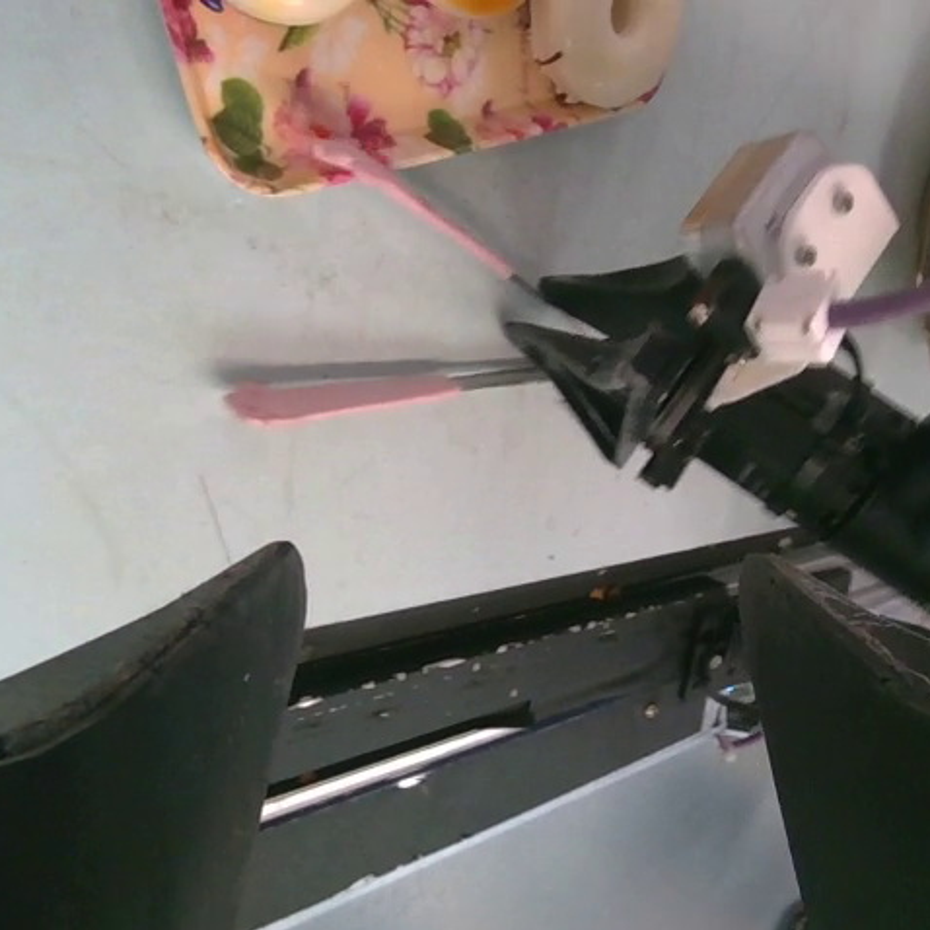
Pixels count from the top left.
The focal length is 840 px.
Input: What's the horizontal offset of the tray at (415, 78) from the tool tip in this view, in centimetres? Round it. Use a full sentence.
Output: Centering the tool tip on the tray at (415, 78) calls for a sideways translation of 4 cm to the left.
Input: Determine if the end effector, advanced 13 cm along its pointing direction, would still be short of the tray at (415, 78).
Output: yes
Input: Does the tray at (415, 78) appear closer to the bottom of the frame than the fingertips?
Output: No.
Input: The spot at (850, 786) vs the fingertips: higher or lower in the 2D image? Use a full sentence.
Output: In the 2D image, the spot at (850, 786) appears lower than the fingertips.
